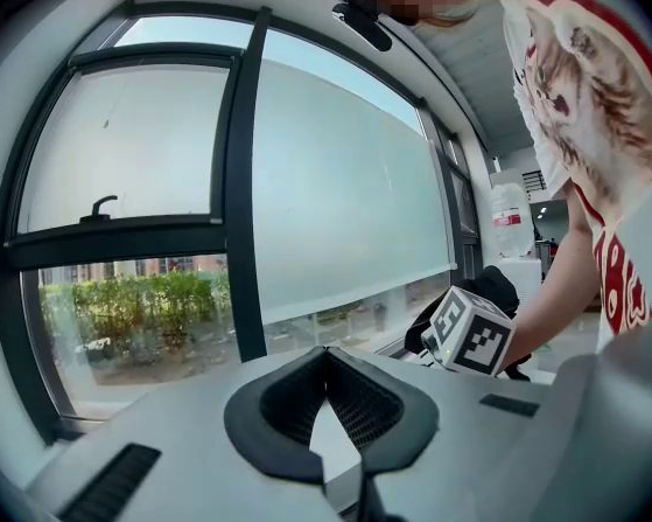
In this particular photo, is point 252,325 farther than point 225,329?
No

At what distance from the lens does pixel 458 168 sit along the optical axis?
1658 mm

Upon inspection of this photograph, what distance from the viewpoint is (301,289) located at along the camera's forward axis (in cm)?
66.2

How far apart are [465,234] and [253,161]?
2.073 m

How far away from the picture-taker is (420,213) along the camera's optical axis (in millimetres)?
1168

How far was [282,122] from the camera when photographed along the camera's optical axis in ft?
2.117

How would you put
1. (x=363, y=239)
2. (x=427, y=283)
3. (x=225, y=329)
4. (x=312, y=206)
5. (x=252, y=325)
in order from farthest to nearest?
(x=427, y=283)
(x=363, y=239)
(x=312, y=206)
(x=225, y=329)
(x=252, y=325)

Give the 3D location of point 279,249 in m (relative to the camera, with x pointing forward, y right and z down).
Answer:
(0.627, -0.169, -0.042)

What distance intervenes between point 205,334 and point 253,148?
27.28 inches

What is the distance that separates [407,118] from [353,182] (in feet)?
4.050

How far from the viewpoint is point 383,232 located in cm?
92.7

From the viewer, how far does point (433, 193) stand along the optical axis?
132.7 cm

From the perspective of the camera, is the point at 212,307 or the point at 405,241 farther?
the point at 405,241

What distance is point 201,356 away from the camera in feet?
1.550

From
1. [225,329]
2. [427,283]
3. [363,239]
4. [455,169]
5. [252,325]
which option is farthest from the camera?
[455,169]

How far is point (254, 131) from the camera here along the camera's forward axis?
0.582 m

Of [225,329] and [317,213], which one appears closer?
[225,329]

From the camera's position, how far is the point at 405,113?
4.268ft

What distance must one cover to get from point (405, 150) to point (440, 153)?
0.596 m

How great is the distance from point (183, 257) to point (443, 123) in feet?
9.681

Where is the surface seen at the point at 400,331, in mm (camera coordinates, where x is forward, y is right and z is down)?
(1089, 499, 469)

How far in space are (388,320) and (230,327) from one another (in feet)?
2.891

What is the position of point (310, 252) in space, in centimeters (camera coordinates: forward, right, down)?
(69.3, -6.0, -3.2)
